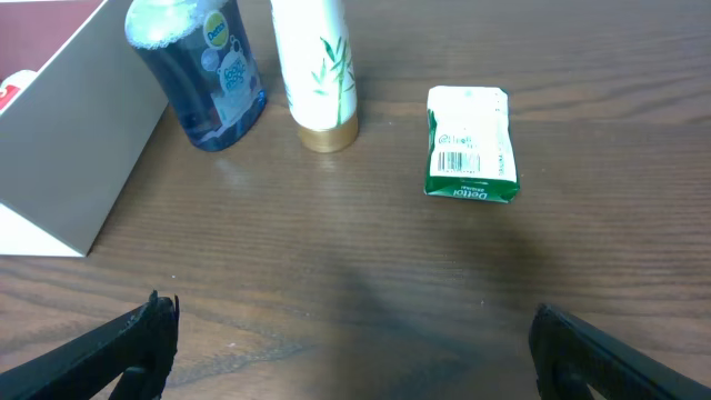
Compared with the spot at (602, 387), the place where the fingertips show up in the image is higher.
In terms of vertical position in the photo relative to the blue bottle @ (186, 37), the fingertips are further down.
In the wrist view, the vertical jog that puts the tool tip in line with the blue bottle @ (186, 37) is 2.8 inches up.
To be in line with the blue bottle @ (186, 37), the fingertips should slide 4.0 inches to the left.
